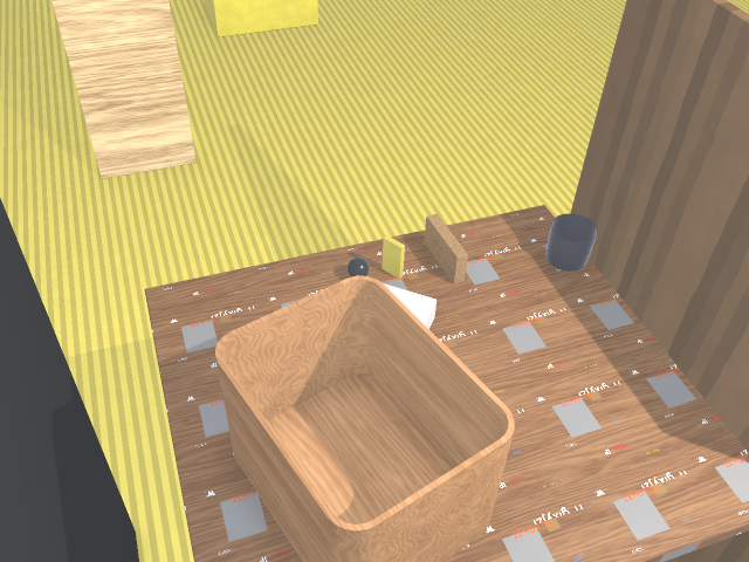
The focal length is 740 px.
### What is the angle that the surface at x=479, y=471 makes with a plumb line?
0°

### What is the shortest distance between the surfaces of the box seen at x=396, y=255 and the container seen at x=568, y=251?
26.8 cm

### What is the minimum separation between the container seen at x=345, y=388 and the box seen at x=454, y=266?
25.5 cm

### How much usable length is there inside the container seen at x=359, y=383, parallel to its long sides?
30.2 cm

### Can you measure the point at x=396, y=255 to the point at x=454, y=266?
10.3 cm

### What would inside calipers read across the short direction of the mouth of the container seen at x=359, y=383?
23.1 cm

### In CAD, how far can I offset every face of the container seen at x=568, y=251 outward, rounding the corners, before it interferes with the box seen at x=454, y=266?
16.5 cm

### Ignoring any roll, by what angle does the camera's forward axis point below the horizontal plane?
44°

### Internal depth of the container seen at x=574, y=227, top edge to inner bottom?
6.4 cm

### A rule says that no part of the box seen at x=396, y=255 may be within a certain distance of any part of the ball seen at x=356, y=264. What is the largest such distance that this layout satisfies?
2.8 cm

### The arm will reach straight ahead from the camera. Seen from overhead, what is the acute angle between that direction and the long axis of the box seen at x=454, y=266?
24°

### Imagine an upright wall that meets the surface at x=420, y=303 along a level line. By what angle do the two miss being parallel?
90°

